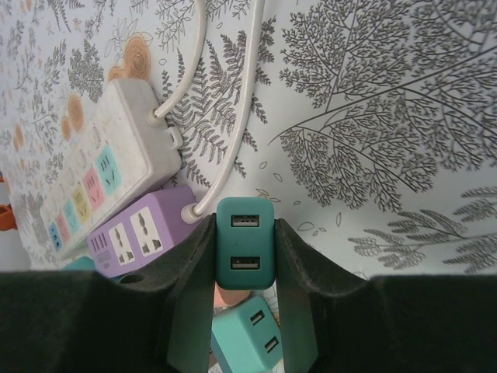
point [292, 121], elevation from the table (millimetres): 0
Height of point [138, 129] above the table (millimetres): 27
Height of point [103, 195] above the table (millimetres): 31
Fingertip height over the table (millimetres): 36
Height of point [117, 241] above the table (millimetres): 31
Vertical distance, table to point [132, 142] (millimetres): 31
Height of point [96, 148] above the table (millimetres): 31
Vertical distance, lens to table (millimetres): 141
